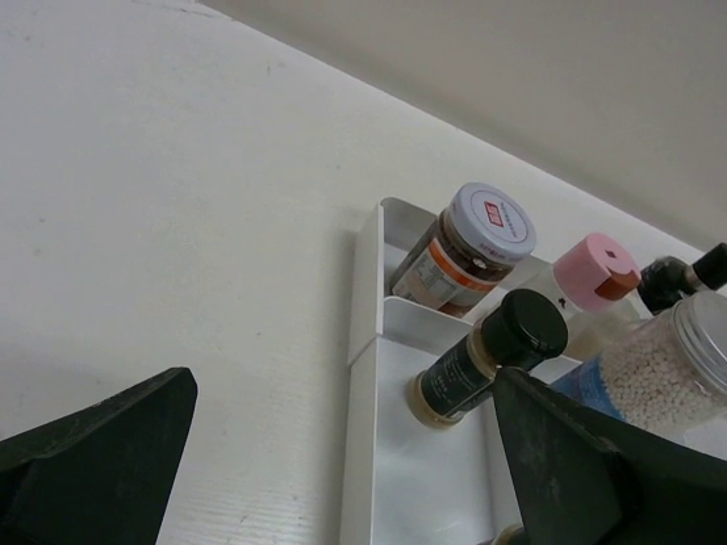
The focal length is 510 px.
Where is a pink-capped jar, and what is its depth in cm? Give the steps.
Location: (597, 272)
Opposite edges: (564, 254), (605, 309)
Size in the image = sqrt((605 - 564)^2 + (309 - 254)^2) = 69 px
Real size: about 4.6 cm
Distance from the camera = focal length * real size / size in the image = 510 * 4.6 / 69 = 34.0 cm
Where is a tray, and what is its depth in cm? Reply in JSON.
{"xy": [427, 491], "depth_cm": 30.3}
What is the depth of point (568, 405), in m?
0.11
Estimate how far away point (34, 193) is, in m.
0.30
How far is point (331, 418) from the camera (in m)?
0.31
